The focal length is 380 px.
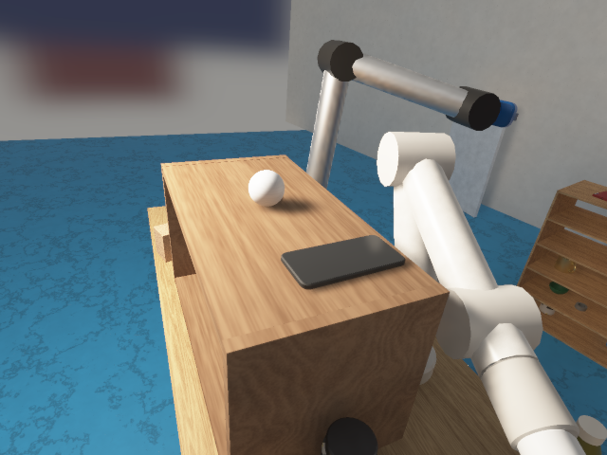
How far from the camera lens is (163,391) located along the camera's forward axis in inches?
60.03

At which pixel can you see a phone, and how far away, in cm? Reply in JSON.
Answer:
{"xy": [340, 261], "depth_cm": 46.0}

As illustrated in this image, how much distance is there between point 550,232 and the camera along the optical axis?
198.5cm

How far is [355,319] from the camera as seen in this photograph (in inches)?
15.16

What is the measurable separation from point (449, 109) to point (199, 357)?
28.06 inches

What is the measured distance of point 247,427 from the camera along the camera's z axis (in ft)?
1.294

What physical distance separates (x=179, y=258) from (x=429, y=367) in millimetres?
548

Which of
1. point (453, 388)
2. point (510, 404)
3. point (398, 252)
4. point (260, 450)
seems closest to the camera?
point (510, 404)

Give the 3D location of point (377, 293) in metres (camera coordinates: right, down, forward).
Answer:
(0.083, 0.074, 0.422)

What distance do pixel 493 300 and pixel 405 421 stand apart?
225 mm

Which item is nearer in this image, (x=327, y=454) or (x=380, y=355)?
(x=327, y=454)

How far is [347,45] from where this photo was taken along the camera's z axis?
2.607ft

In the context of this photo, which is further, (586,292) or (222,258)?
(586,292)

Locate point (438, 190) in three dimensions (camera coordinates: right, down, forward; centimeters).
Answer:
(20.0, -5.6, 55.7)

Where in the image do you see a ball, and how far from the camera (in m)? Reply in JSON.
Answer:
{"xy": [266, 188], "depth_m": 0.562}

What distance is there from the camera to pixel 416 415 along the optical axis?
60.3 centimetres

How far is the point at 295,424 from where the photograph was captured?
0.429 meters

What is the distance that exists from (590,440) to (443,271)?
0.818 feet

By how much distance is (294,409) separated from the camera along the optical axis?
0.415 meters
